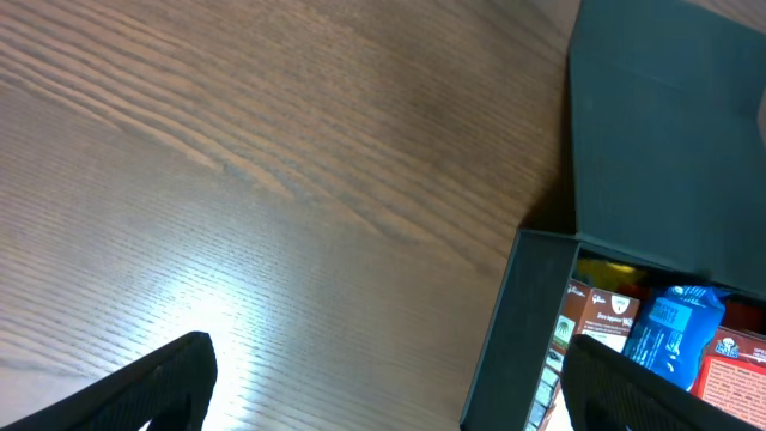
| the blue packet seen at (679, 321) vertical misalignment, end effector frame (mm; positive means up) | -108 |
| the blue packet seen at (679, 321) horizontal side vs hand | right |
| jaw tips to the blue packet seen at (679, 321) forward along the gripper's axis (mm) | 134 |
